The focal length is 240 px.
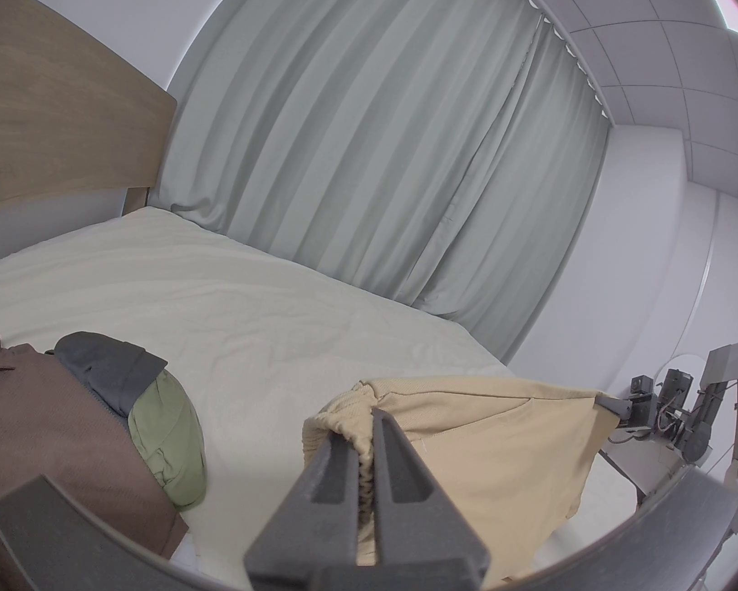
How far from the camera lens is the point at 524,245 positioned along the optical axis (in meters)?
1.505

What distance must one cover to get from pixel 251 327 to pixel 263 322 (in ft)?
0.142

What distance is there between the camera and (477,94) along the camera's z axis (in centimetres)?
99.0

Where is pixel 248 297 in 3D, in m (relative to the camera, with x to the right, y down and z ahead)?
(-0.317, 0.007, 0.580)

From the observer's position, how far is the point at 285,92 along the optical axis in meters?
0.767

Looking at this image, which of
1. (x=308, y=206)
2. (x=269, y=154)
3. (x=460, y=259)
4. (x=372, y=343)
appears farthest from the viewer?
(x=460, y=259)

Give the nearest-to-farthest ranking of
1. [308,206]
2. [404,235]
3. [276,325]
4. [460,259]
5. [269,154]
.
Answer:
1. [276,325]
2. [269,154]
3. [308,206]
4. [404,235]
5. [460,259]

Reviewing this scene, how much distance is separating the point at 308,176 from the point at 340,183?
0.156 metres

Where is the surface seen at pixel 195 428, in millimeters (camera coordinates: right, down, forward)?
(-198, 155, 209)

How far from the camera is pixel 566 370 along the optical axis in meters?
1.519

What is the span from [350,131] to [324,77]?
11.05 inches

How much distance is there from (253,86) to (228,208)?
549mm

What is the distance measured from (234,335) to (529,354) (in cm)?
220.3

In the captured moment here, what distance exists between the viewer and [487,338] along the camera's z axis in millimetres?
1769

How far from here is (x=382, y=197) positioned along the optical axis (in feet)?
3.681

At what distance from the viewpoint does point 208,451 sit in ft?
0.700

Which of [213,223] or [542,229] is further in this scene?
[542,229]

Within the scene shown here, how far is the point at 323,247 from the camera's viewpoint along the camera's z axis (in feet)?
3.727

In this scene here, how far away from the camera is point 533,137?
117.2 cm

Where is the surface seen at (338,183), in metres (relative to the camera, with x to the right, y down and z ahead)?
(-0.142, -0.527, 1.041)

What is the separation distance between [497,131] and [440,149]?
0.390 metres

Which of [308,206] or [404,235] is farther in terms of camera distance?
[404,235]

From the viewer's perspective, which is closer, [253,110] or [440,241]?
[253,110]
